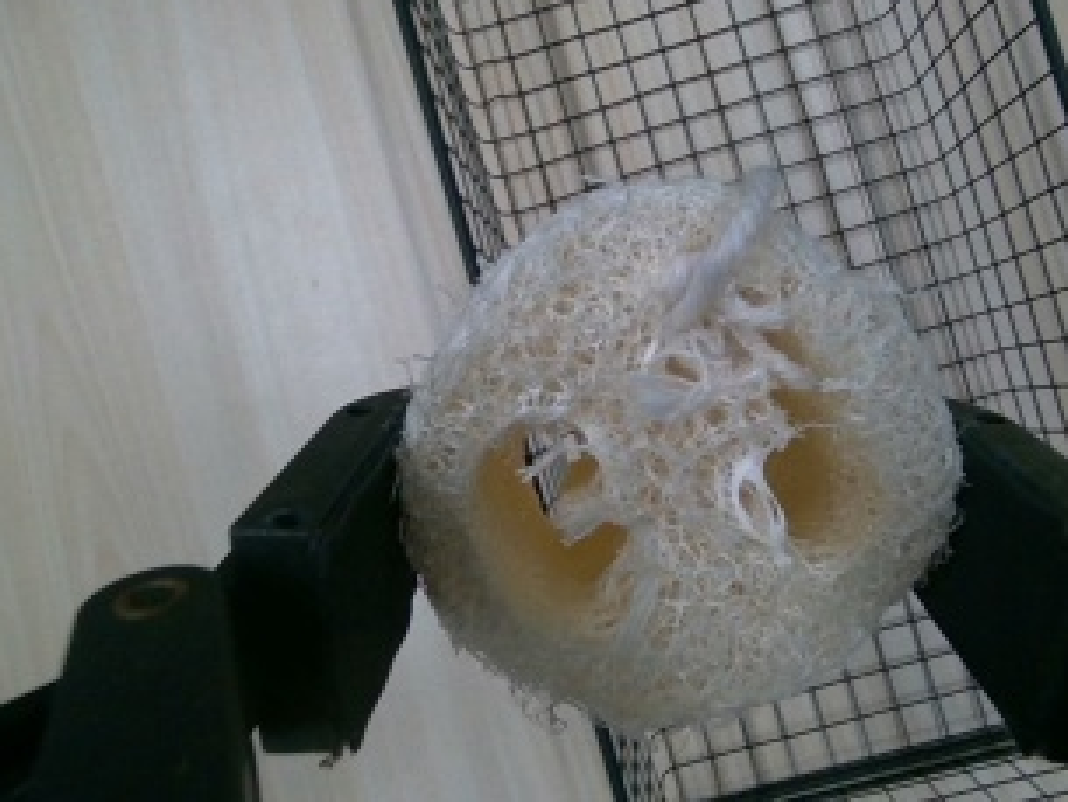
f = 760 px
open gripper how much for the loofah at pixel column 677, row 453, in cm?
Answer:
Approximately 5.3 cm.
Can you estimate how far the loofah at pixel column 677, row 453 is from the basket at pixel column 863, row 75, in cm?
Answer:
Approximately 22.8 cm.
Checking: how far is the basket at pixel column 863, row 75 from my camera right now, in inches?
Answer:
Approximately 10.0 in.
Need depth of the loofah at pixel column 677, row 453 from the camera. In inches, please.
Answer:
Approximately 2.9 in.
